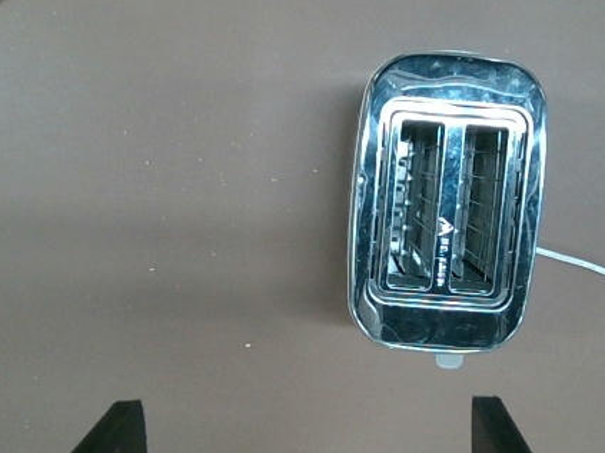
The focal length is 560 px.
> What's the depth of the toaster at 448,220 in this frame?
It's about 0.443 m away.
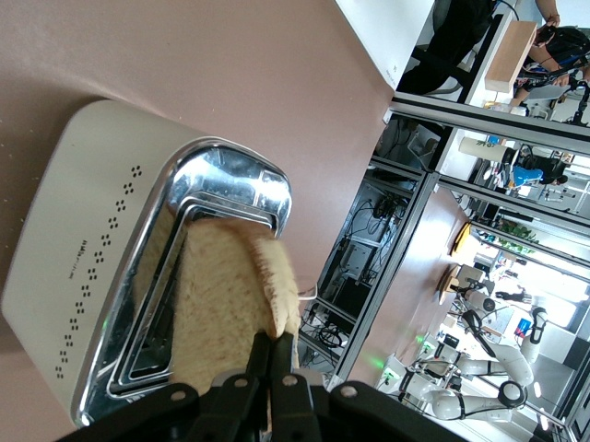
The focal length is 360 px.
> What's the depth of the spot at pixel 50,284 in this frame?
It's about 0.277 m away.
